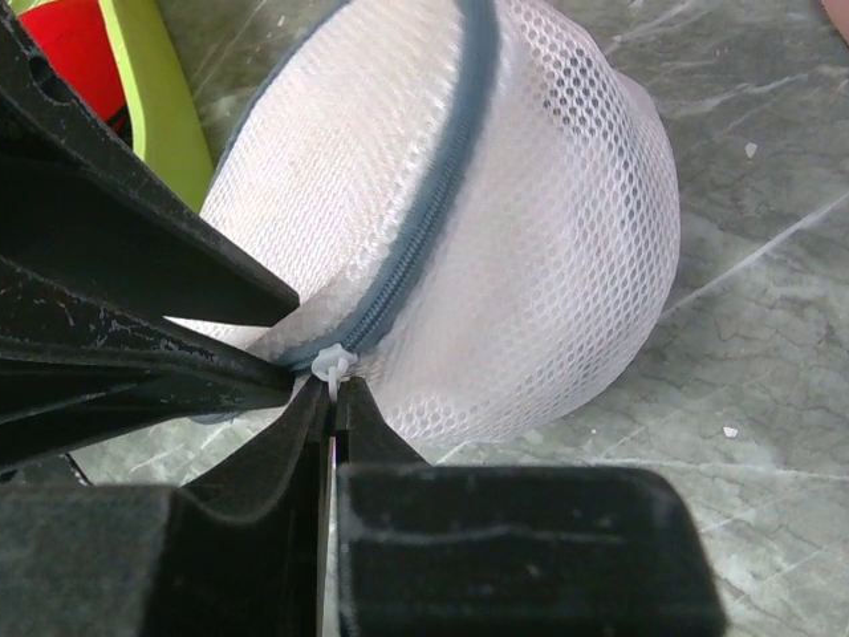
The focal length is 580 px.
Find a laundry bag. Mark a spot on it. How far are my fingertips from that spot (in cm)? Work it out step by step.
Where the fingertips would meet: pixel (339, 388), depth ~ 14.9 cm
Laundry bag: pixel (443, 185), depth ~ 12.9 cm
Ahead = object depth - fingertip depth = 12.9 - 14.9 = -2.0 cm
Right of the fingertips ~ 2.4 cm
Down from the fingertips ~ -4.8 cm
Distance = sqrt(ahead**2 + right**2 + down**2) = sqrt((-2.0)**2 + 2.4**2 + (-4.8)**2) = 5.7 cm
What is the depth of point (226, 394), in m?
0.137
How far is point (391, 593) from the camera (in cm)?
3.0
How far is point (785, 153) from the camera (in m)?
0.214
